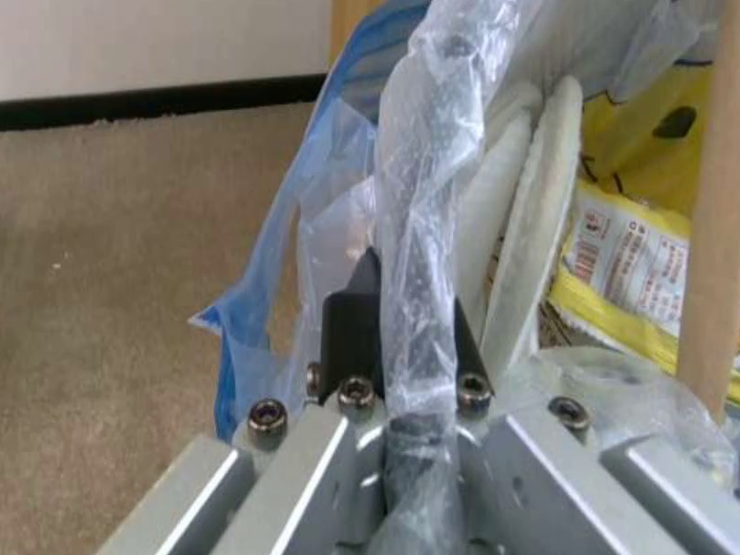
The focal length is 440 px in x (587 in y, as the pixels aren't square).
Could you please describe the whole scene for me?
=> A metallic gripper with dark bolts reaches in from the bottom of the view, with a strip of crumpled clear plastic running up the middle. Behind it are plastic bags, pale rounded items and a yellow printed package, with a wooden post on the right. To the left is a brown floor meeting a pale wall with a dark baseboard.
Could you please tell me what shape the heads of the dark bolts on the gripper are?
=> The bolt heads are round, with a recessed socket in the top.
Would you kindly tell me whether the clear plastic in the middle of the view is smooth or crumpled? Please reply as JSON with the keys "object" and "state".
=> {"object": "clear plastic", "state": "crumpled"}
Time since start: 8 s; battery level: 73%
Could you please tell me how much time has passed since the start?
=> 8 seconds have passed since the start.
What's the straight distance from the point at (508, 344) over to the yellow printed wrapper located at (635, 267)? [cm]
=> 7.7 cm
